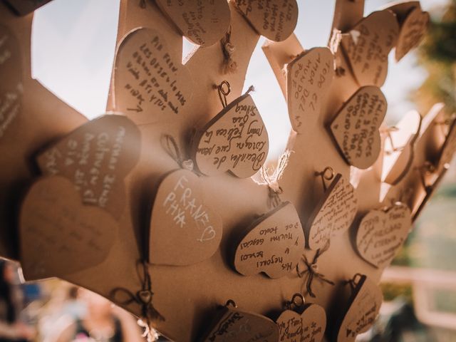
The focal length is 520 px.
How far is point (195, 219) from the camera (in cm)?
35.7
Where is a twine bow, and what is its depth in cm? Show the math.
Pixel: (274, 178)
Opposite edges: (269, 206), (286, 149)
Size in the image = √((286 - 269)² + (206 - 149)²) = 59 px
True size ≈ 4.7 cm
Distance from the camera = focal length × true size / size in the image = 520 × 4.7 / 59 = 41.4 cm
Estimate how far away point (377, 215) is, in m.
0.490
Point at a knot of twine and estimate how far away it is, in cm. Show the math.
Pixel: (142, 302)
Opposite edges: (142, 262), (152, 341)
Size in the image = √((152 - 142)² + (341 - 262)²) = 80 px
True size ≈ 5.3 cm
Distance from the camera = focal length × true size / size in the image = 520 × 5.3 / 80 = 34.5 cm
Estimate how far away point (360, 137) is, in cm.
47.0
